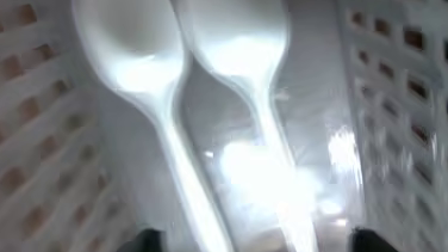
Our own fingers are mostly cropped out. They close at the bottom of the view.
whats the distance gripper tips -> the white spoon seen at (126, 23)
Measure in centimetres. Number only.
10.0

